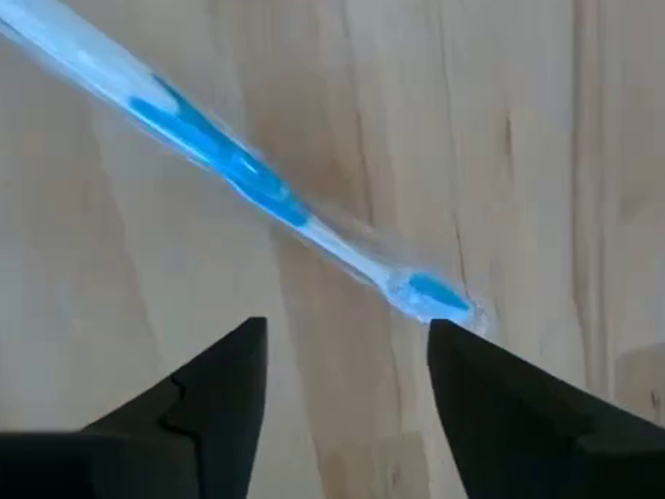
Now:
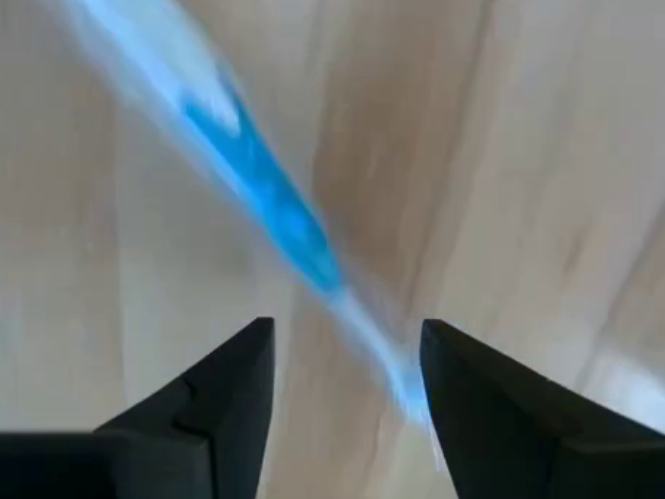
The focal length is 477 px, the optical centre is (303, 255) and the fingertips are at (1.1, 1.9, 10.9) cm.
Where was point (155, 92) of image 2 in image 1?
[113, 103]
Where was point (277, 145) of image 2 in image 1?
[209, 107]
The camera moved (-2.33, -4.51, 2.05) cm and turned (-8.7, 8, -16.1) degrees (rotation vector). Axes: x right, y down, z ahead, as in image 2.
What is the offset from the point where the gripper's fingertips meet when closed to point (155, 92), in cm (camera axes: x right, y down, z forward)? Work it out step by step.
Match in image 1: (113, 103)
Lens distortion: small
With the camera's turn undone = (113, 103) rotated by (8.7, -8, 16.1) degrees = (83, -59)
Disparity in y = -59 - 92 = -151 px
Pixels from centre = -59 - 255 = -314 px
Depth = (focal length · move down - pixels from centre · move ahead) / disparity = (477 · (-4.51) - (-314) · 2.05) / (-151) = (-2151.27 - (-643.7)) / (-151) = -1507.57 / (-151) = 10.0 cm
Right of the camera = (x - centre x) · depth / focal length = (155 - 303) · 10.0 / 477 = -3.1 cm
Down from the camera = (y - centre y) · depth / focal length = (92 - 255) · 10.0 / 477 = -3.4 cm
From the fingertips = (right, down, depth) - fingertips = (-3.1, -3.4, 10.0) - (1.1, 1.9, 10.9) = (-4.2, -5.3, -0.9) cm
Would closing now pinch that exact spot? no
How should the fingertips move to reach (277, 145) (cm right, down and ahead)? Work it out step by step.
Match in image 1: (209, 107)
Lens distortion: small
With the camera's turn undone = (209, 107) rotated by (8.7, -8, 16.1) degrees = (190, -16)
Disparity in y = -16 - 145 = -161 px
Pixels from centre = -16 - 255 = -271 px
Depth = (focal length · move down - pixels from centre · move ahead) / disparity = (477 · (-4.51) - (-271) · 2.05) / (-161) = (-2151.27 - (-555.55)) / (-161) = -1595.72 / (-161) = 9.9 cm
Right of the camera = (x - centre x) · depth / focal length = (277 - 303) · 9.9 / 477 = -0.5 cm
Down from the camera = (y - centre y) · depth / focal length = (145 - 255) · 9.9 / 477 = -2.3 cm
From the fingertips = (right, down, depth) - fingertips = (-0.5, -2.3, 9.9) - (1.1, 1.9, 10.9) = (-1.6, -4.2, -1.0) cm
Would closing now pinch that exact spot? no
